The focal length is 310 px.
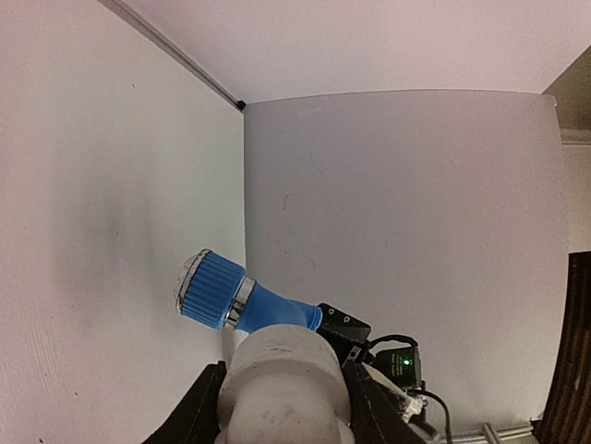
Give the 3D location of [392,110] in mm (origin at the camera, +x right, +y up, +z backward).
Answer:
(293, 294, -810)

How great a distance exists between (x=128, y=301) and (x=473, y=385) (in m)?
0.918

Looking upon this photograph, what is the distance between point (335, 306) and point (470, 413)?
565 mm

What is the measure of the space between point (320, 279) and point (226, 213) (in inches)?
12.33

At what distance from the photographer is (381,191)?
0.814m

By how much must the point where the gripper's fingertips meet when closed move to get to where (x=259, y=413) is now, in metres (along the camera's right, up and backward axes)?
(-0.007, 0.005, 0.028)

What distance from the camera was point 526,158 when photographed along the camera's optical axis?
2.308ft

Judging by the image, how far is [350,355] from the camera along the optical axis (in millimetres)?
312

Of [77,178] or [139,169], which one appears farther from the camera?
[139,169]

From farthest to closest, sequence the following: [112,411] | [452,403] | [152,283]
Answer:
[452,403] > [152,283] > [112,411]

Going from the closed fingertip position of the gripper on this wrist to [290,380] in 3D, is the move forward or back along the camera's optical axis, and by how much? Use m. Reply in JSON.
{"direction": "back", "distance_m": 0.020}

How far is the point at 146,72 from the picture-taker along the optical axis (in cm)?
45.1

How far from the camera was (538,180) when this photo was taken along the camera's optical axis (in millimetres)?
693

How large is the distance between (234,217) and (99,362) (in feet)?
1.693

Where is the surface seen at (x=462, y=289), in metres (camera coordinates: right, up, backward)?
(0.473, -0.196, -0.749)

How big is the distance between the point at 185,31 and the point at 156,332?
21.43 inches

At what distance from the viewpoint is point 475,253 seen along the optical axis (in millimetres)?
743

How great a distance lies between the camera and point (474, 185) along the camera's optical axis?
74.8cm

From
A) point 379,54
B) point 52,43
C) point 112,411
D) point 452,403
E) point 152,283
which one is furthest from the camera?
point 452,403

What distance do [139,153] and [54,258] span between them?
22.1 cm

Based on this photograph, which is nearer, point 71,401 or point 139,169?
point 71,401

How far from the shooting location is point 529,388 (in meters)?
0.671

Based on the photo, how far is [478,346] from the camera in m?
0.727

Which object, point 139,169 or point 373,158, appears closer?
point 139,169

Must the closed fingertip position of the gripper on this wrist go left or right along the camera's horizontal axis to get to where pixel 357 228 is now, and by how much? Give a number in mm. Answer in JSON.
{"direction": "right", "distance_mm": 187}

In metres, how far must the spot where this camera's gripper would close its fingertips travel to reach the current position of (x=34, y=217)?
0.327

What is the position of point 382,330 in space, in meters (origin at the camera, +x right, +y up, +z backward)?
(0.262, -0.314, -0.802)
